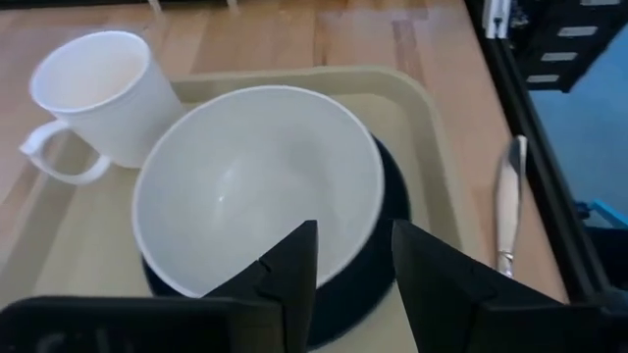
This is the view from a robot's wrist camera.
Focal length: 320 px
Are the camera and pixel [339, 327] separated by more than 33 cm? No
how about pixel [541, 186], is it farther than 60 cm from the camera No
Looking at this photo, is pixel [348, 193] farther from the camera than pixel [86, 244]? No
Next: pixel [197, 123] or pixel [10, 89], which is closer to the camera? pixel [197, 123]
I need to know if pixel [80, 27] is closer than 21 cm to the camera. No
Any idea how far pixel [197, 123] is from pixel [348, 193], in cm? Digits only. 11.6
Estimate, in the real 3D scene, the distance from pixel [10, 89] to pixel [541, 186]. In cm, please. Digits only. 57.2
